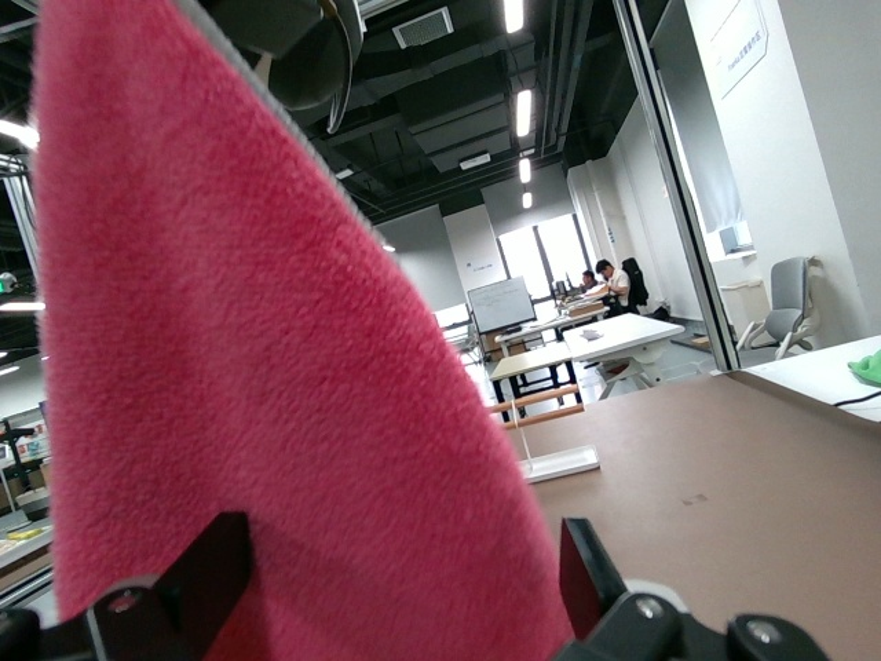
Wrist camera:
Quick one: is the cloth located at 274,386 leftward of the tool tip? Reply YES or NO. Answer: YES
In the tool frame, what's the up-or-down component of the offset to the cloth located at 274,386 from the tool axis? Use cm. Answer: 4.7 up
